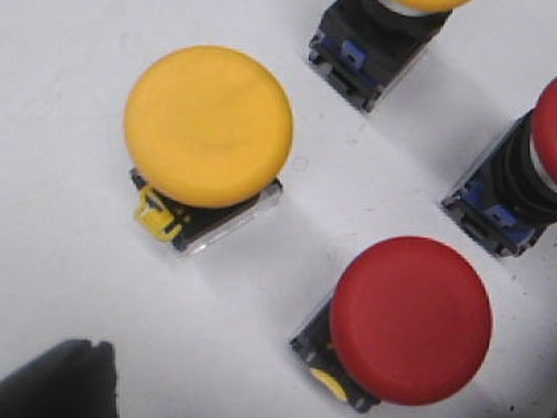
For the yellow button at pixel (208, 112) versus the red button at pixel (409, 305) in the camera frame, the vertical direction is up.
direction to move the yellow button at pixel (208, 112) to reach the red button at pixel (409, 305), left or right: right
